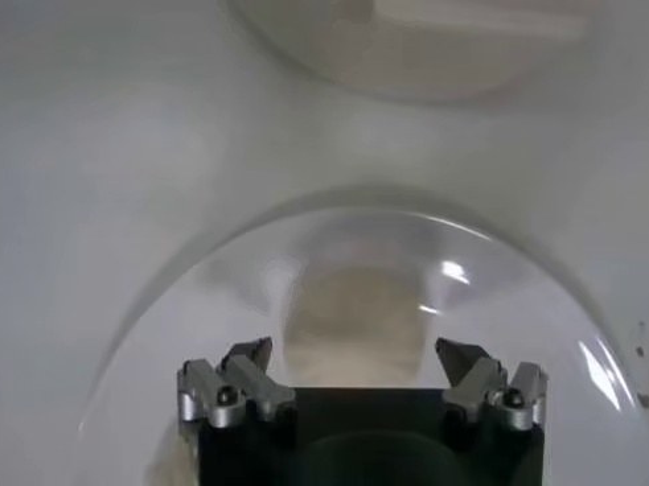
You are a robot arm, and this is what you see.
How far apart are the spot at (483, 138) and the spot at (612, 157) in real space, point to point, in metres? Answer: 0.089
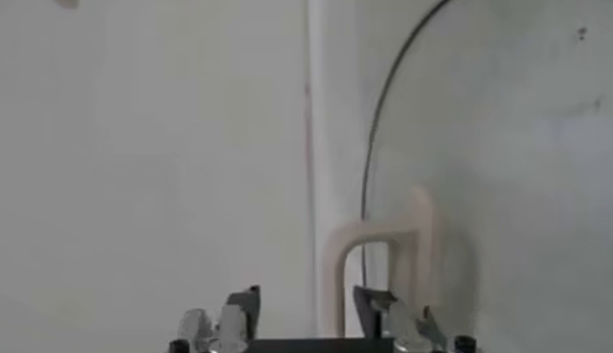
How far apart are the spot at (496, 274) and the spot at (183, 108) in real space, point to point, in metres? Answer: 0.423
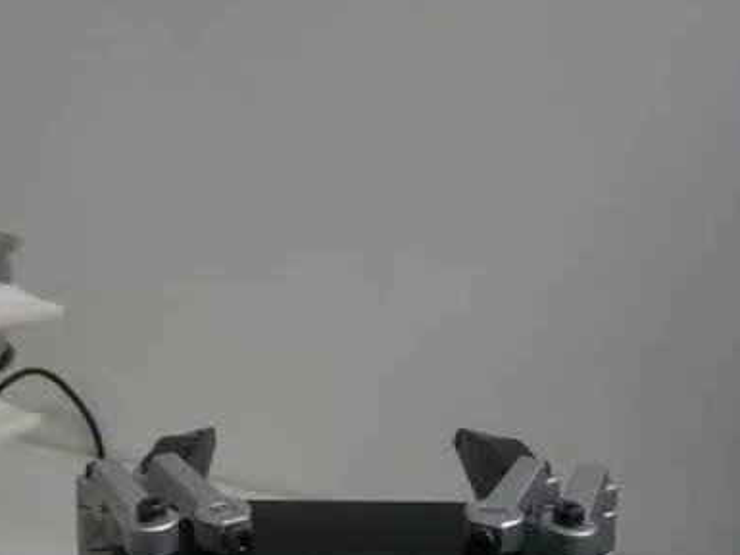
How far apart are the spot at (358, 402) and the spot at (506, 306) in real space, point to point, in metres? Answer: 0.156
